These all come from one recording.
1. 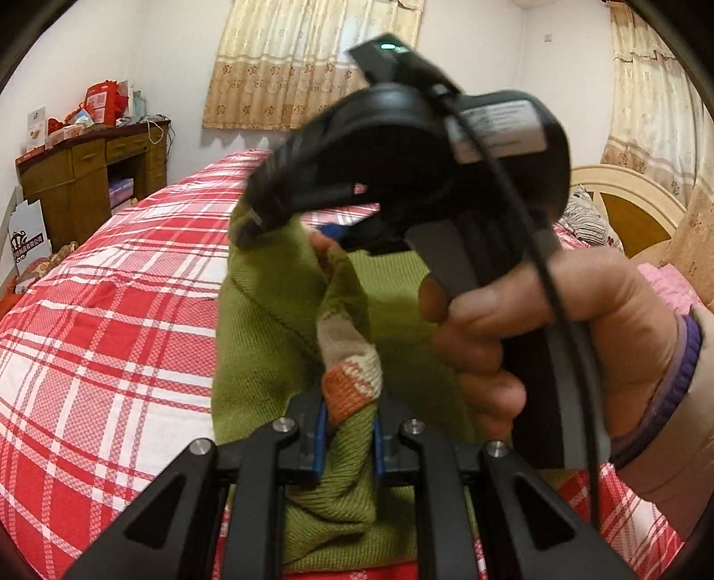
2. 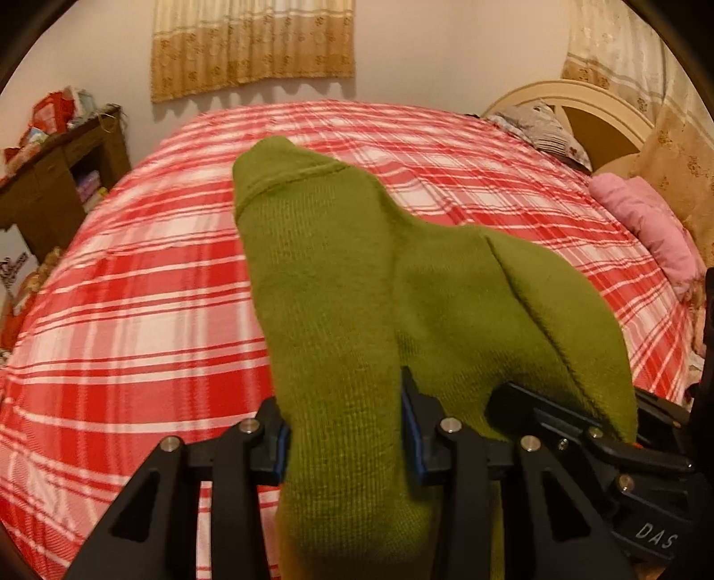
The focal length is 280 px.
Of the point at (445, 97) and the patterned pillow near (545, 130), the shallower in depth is the patterned pillow near (545, 130).
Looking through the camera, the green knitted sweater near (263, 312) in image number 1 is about six inches away.
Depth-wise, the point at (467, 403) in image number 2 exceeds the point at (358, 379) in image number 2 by one inch.
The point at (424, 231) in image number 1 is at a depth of four inches.
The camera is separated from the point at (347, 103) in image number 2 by forty inches.
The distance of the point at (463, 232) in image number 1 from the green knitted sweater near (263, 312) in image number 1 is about five inches.
